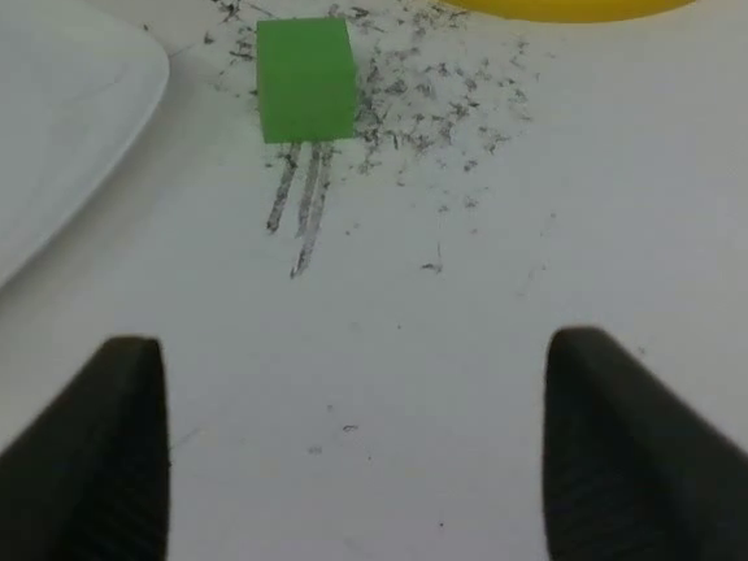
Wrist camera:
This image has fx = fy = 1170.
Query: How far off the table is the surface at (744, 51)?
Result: 0.0 cm.
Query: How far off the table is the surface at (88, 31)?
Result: 1.6 cm.
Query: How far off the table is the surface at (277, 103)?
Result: 1.9 cm.
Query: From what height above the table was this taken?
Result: 32.3 cm.
